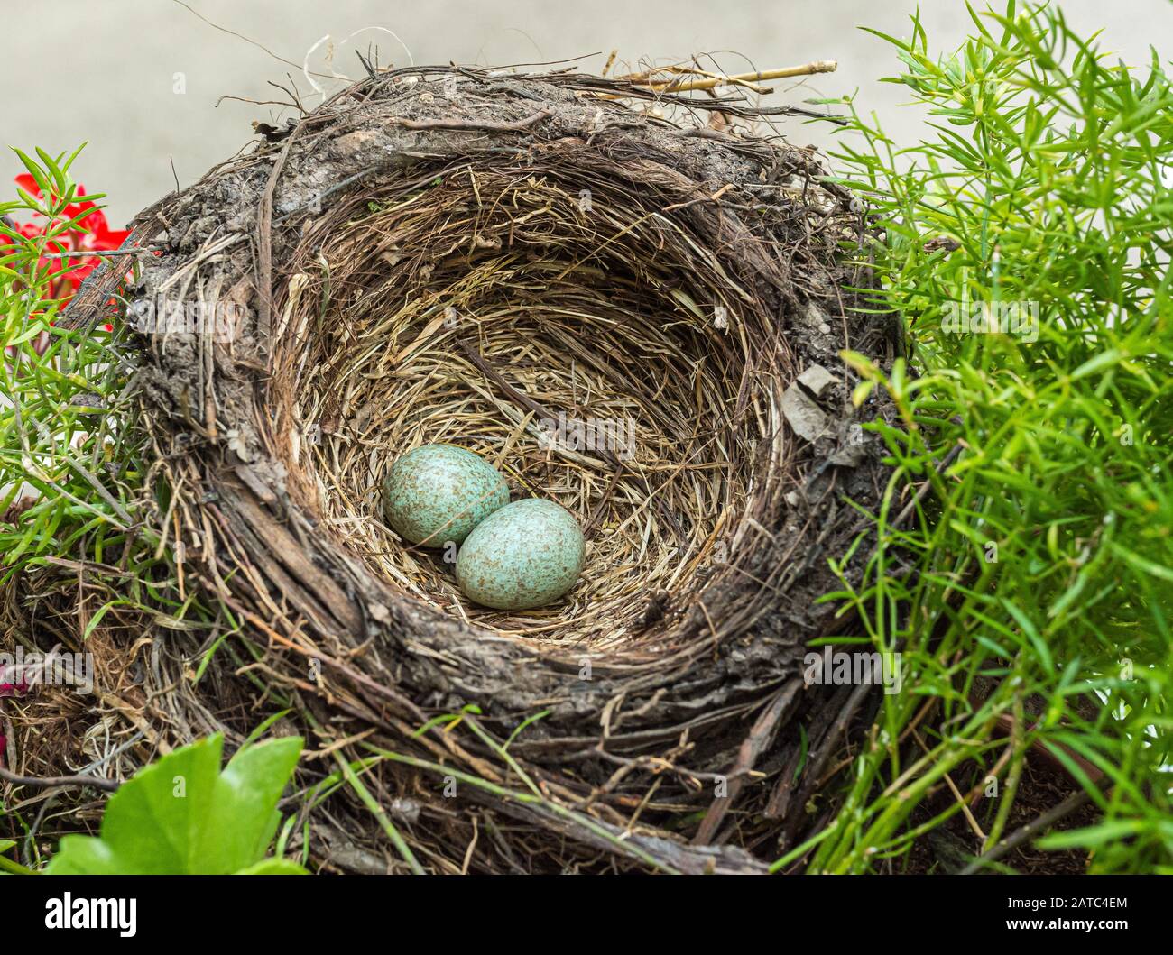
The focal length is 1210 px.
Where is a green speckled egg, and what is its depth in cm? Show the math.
Pixel: (521, 555)
Edges: (460, 586), (581, 528)
Span in pixels = √((581 − 460)² + (586 − 528)²) = 134 px
Actual span ≈ 2.9 cm
Depth = focal length × actual span / span in pixels = 1210 × 2.9 / 134 = 26.2 cm
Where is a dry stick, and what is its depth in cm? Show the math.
Pixel: (269, 243)
Edges: (266, 361), (297, 124)
Span in pixels = √((297 − 266)² + (361 − 124)²) = 239 px
Actual span ≈ 4.6 cm
Depth = focal length × actual span / span in pixels = 1210 × 4.6 / 239 = 23.3 cm
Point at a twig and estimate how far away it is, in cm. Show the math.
Pixel: (737, 77)
Edges: (622, 78), (837, 67)
Span in pixels = √((837 − 622)² + (78 − 67)²) = 215 px
Actual span ≈ 4.8 cm
Depth = focal length × actual span / span in pixels = 1210 × 4.8 / 215 = 27.0 cm
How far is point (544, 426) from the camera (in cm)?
29.6
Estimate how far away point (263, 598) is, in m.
0.206
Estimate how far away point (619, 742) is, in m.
0.207
